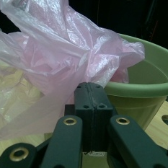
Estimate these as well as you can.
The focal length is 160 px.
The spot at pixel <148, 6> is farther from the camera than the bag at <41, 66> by 67 inches.
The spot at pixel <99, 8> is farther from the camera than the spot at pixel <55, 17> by 51 inches.
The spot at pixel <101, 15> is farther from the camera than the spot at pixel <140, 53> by 52 inches.
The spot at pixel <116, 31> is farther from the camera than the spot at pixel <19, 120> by 56 inches.
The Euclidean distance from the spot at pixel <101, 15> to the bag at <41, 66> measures 60 inches.
